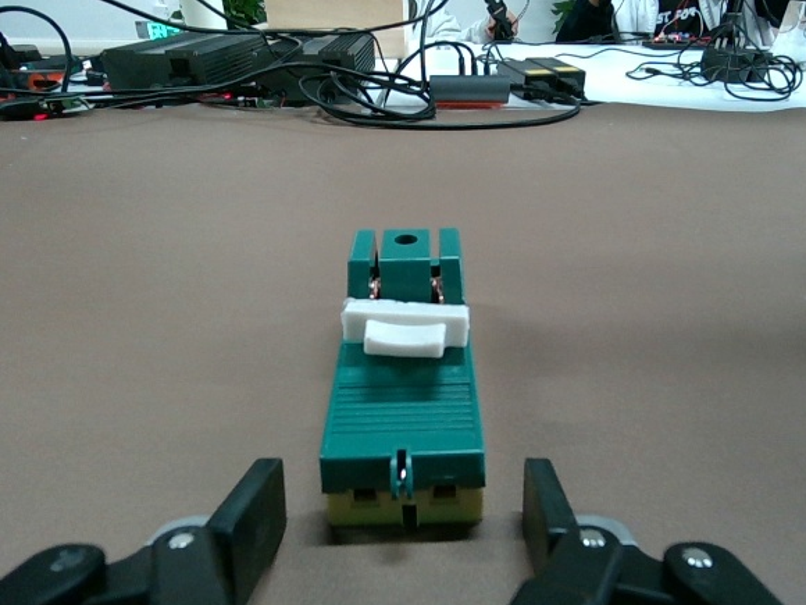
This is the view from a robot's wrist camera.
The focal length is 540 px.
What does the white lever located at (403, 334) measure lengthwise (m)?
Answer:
About 0.04 meters.
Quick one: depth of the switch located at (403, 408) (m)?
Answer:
About 0.15 meters.
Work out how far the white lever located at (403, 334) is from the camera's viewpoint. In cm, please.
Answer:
About 16 centimeters.
